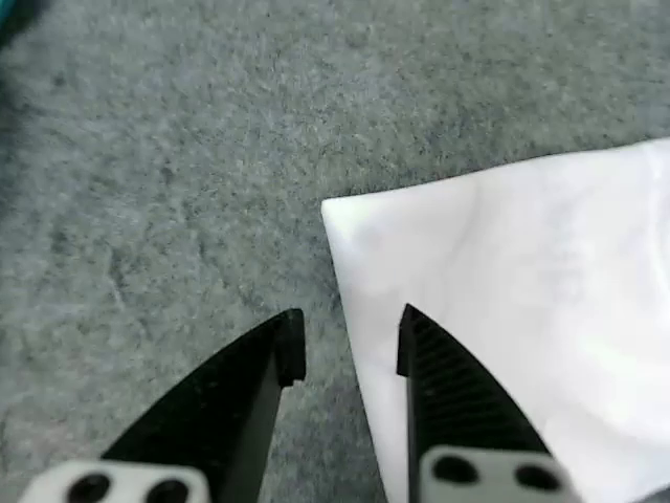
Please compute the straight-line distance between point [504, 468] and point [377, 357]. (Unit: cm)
11.4 centimeters.

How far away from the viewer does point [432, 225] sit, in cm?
19.3 centimeters.

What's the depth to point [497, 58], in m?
0.211 meters.

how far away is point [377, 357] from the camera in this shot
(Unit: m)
0.188 meters.

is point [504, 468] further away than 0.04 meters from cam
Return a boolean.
True

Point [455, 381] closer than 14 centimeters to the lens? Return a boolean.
True

